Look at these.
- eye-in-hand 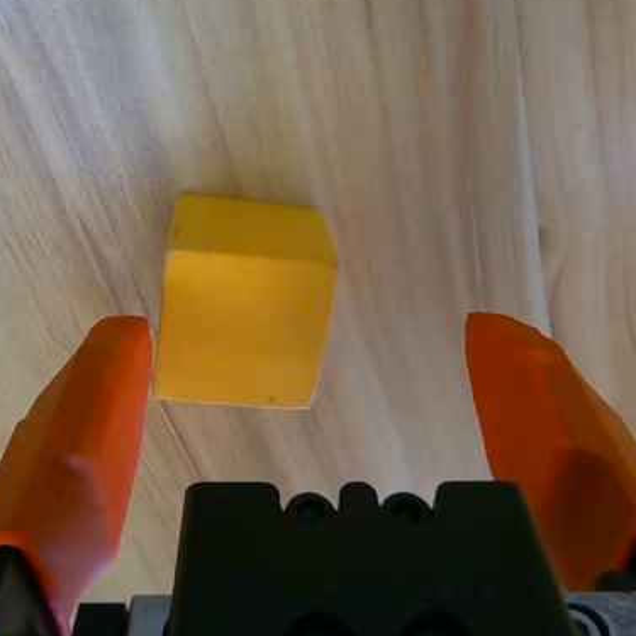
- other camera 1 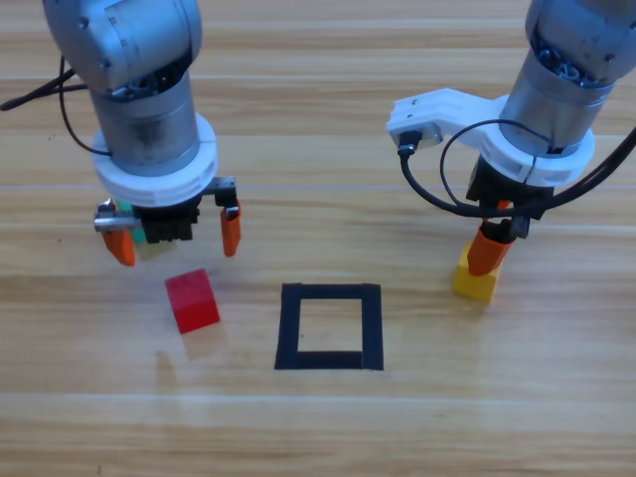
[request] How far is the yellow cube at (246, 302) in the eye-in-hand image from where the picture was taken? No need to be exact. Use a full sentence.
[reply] Looking through the camera, the yellow cube at (246, 302) in the eye-in-hand image is about 15 centimeters away.
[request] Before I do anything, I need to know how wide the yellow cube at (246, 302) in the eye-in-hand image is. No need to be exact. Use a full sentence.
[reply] Width-wise, the yellow cube at (246, 302) in the eye-in-hand image comes in at 4 centimeters.
